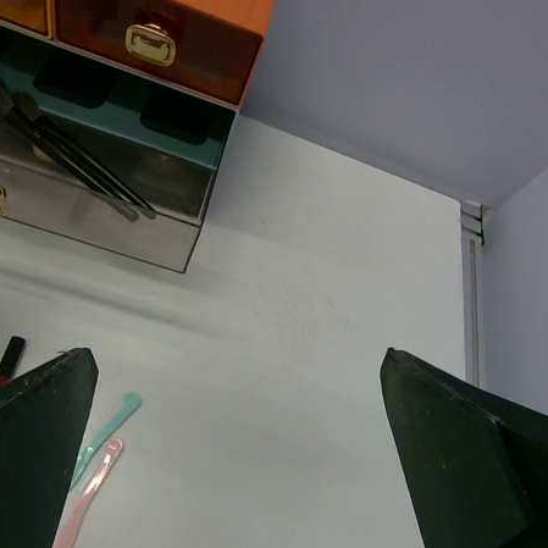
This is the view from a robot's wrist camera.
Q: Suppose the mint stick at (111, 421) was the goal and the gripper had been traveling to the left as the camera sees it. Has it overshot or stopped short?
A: Stopped short.
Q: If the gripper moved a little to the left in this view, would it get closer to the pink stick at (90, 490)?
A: Yes.
